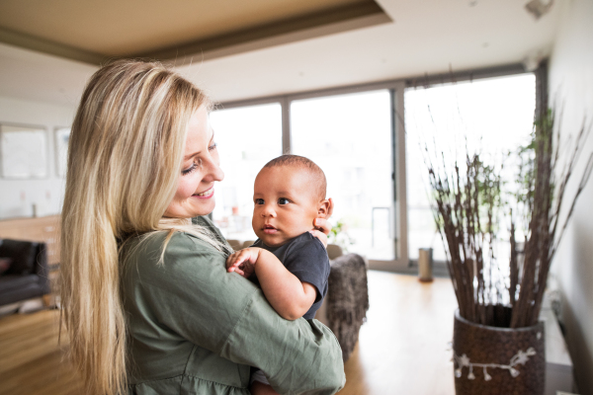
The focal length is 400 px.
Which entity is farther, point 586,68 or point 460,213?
point 586,68

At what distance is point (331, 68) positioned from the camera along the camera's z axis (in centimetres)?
519

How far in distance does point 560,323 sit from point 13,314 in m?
5.51

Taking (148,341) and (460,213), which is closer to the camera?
(148,341)

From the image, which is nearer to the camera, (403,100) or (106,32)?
(106,32)

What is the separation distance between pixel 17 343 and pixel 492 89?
6132mm

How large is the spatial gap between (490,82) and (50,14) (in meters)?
5.29

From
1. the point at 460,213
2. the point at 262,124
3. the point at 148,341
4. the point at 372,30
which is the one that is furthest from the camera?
the point at 262,124

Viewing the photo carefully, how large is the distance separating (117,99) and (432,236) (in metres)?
5.77

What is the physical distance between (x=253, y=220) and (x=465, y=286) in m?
1.33

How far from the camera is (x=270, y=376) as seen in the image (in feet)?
2.44

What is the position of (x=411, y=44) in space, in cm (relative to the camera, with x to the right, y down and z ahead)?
(124, -165, 432)

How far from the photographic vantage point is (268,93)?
6.71 m

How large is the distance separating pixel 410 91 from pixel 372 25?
7.48ft

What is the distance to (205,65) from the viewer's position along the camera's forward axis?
16.5 ft

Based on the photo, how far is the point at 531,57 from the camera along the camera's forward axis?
15.0 ft

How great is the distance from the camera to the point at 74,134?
80 centimetres

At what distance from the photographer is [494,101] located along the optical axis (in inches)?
212

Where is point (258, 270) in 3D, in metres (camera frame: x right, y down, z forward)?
(-0.08, 0.14, 0.79)

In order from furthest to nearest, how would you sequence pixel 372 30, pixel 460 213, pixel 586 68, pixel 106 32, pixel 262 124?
pixel 262 124
pixel 106 32
pixel 372 30
pixel 586 68
pixel 460 213

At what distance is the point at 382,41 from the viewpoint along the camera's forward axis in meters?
4.21

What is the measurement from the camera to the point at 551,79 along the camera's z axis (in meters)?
4.51

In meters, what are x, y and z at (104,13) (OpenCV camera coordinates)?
(-1.97, -1.89, 4.10)
